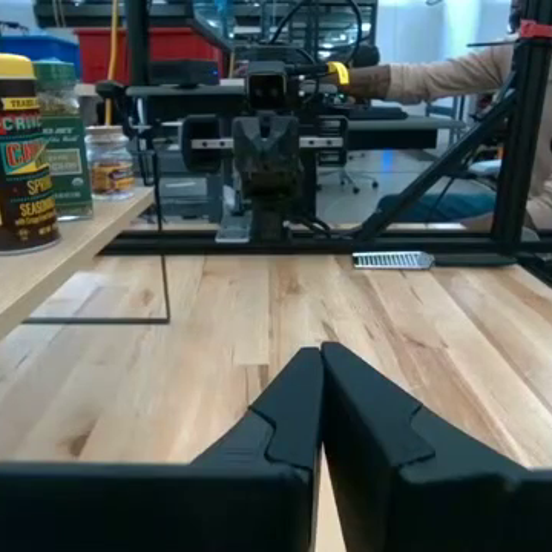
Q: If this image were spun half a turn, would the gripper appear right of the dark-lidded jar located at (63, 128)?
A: no
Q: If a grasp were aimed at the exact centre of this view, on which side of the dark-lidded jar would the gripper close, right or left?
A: right
